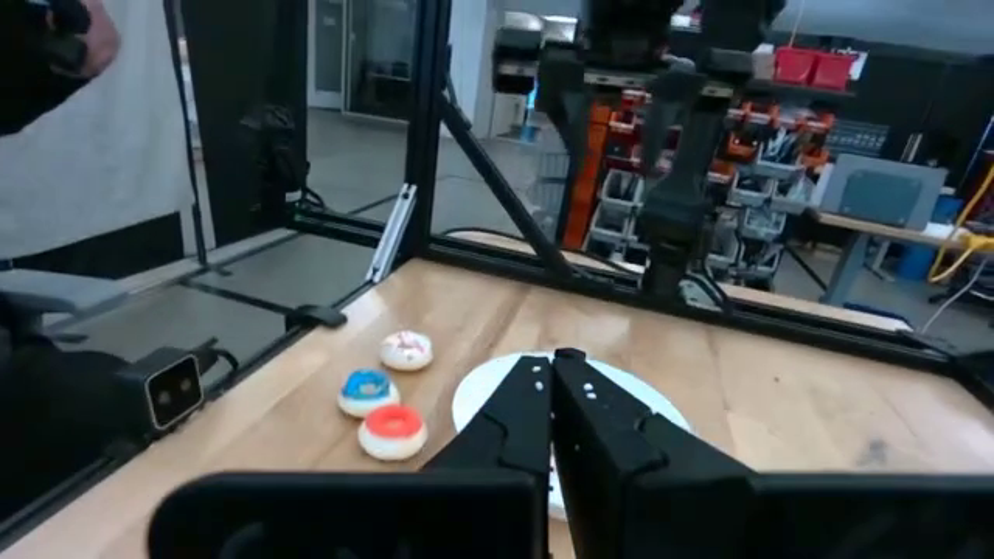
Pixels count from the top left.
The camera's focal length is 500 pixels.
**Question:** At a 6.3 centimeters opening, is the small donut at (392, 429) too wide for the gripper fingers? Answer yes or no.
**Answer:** no

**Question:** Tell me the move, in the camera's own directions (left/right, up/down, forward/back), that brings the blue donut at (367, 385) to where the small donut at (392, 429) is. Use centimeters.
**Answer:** 3.1 centimeters right; 2.2 centimeters down; 4.8 centimeters back

